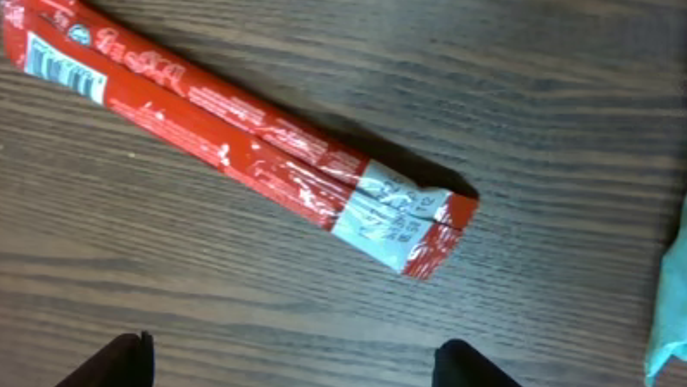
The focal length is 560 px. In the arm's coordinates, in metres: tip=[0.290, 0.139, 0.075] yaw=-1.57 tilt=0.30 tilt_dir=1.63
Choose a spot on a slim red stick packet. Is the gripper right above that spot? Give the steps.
Slim red stick packet: pixel (397, 220)
Spot straight below the gripper: (374, 175)
Offset right in the picture ≈ 0.007 m
Offset up in the picture ≈ -0.013 m
Picture right, in the arm's axes = (cos(yaw), sin(yaw)) = (cos(-1.57), sin(-1.57)) = (0.001, -1.000)
Picture up, in the arm's axes = (-sin(yaw), cos(yaw)) = (1.000, 0.001)
Move = offset right * picture right + offset up * picture up = 0.007 * (0.001, -1.000) + (-0.013) * (1.000, 0.001) = (-0.013, -0.007) m
New position = tip + move = (0.290, 0.139) + (-0.013, -0.007) = (0.277, 0.132) m
Distance to move = sqrt((-0.013)^2 + (-0.007)^2) = 0.015 m
Lined up (within 0.02 m)? 0.015 < 0.02, so yes
